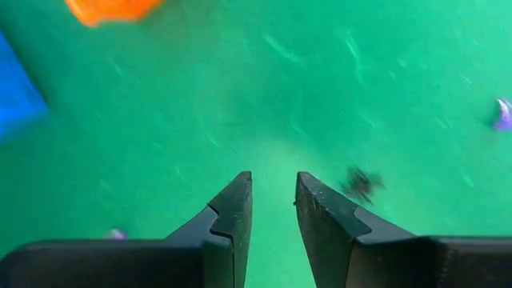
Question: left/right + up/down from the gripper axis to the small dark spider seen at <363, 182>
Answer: Right: 8.1 cm; down: 5.4 cm.

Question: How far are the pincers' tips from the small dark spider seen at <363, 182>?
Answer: 13.9 cm.

